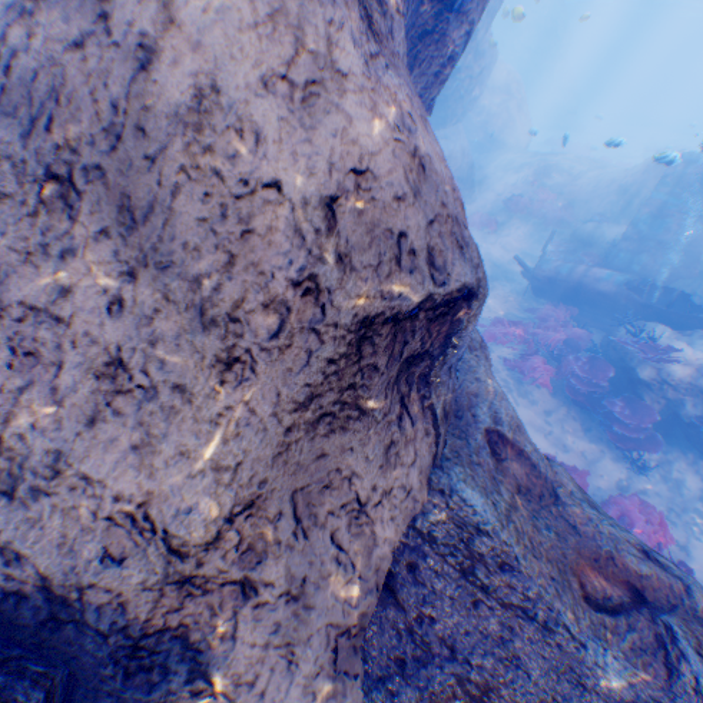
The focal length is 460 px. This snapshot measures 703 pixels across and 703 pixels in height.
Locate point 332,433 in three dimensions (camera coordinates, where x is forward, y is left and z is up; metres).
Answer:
(3.28, 0.13, -0.58)

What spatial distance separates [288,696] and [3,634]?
6.42ft

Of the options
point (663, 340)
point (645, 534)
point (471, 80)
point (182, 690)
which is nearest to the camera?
point (182, 690)

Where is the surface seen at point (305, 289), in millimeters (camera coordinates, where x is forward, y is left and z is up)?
(2882, 280, 384)

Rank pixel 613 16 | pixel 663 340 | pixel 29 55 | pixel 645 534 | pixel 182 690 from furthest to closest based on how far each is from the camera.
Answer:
pixel 613 16
pixel 663 340
pixel 645 534
pixel 182 690
pixel 29 55

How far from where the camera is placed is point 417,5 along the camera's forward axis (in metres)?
5.33

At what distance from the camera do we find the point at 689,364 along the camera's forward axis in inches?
422

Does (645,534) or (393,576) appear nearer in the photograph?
(393,576)

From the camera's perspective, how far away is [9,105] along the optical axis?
2.76 meters

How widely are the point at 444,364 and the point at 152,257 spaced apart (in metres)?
2.41

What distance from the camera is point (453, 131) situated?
66.7ft

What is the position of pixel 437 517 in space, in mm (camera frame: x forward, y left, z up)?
(3597, -688, -1317)

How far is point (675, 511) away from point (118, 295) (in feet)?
38.5

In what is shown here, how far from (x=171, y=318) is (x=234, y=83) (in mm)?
1417

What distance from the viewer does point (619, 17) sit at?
7572cm

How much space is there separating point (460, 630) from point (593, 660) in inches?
37.0

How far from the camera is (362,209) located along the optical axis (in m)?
3.03

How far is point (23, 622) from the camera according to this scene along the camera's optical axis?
3.05 m

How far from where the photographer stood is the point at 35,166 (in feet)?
9.04

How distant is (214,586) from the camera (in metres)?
3.14

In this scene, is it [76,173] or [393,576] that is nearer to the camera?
[76,173]

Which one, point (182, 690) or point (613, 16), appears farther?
point (613, 16)

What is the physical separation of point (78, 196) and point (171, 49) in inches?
39.3
